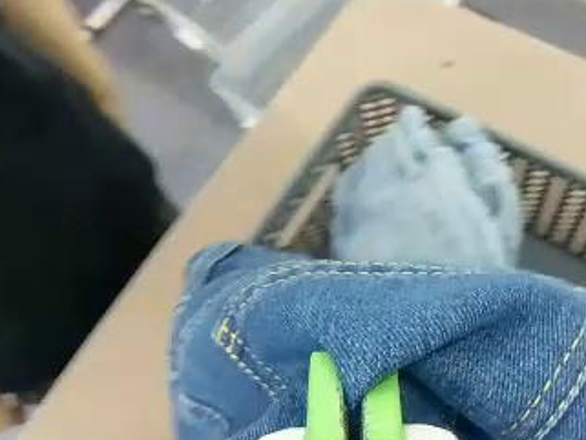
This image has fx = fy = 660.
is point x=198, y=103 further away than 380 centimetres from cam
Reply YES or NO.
NO
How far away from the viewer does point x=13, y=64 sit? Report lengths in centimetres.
52.5 centimetres
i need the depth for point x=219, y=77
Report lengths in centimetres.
164.2 centimetres
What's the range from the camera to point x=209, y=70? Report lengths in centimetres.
184.5 centimetres
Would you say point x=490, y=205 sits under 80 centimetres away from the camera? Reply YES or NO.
YES
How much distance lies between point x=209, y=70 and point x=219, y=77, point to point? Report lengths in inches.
8.7 inches
